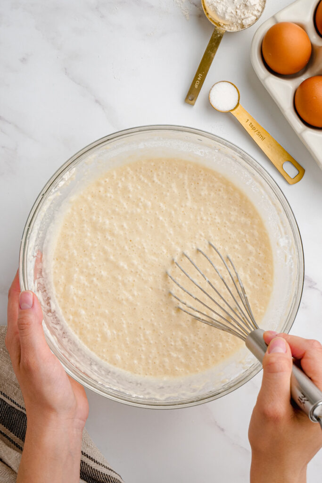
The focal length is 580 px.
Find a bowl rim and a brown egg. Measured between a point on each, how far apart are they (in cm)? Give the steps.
Bowl rim: pixel (256, 168), depth ≈ 50.6 cm
Brown egg: pixel (286, 47), depth ≈ 50.1 cm
Gap in the image plane ≈ 10.6 cm
Depth gap = 50.6 - 50.1 = 0.5 cm
Distance = √(gap in the image plane² + depth gap²) = √(10.6² + 0.5²) = 10.6 cm
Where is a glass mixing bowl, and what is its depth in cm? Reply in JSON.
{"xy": [208, 158], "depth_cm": 53.0}
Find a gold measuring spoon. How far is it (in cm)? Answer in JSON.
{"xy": [259, 135], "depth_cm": 52.7}
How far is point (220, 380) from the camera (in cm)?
52.4
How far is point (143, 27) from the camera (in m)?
0.53
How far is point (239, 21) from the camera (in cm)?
51.9
